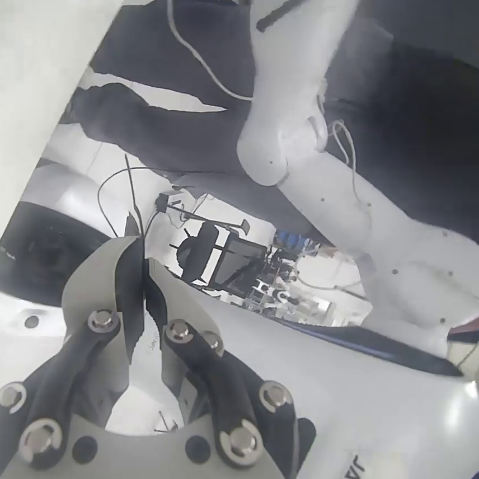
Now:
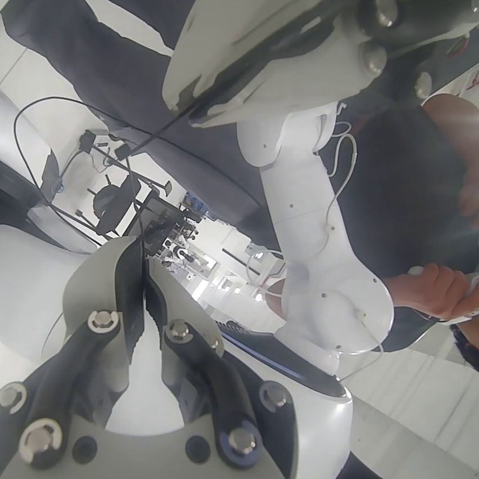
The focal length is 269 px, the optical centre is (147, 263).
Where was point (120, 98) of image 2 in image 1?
[173, 153]
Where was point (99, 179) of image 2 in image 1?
[179, 234]
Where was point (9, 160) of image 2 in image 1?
[97, 225]
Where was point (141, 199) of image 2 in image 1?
[221, 243]
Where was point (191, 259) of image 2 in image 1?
[296, 302]
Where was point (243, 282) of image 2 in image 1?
hidden
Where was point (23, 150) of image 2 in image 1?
[107, 215]
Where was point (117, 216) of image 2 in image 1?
[200, 264]
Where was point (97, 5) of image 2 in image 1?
[147, 94]
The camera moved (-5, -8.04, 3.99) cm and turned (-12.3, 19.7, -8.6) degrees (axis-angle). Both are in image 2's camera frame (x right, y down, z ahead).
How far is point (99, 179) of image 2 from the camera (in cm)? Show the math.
Match in image 1: (179, 234)
Lens distortion: small
Corrected for the turn = (179, 234) rotated by (12.3, -19.7, 8.6) degrees = (94, 170)
Parallax in y = 170 − 179 = -9 px, too small to triangulate
Estimated depth ≈ 210.6 cm
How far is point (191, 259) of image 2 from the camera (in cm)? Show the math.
Match in image 1: (296, 302)
Lens distortion: small
Corrected for the turn = (296, 302) rotated by (12.3, -19.7, 8.6) degrees = (188, 255)
Parallax in y = 255 − 259 = -4 px, too small to triangulate
Estimated depth ≈ 482.4 cm
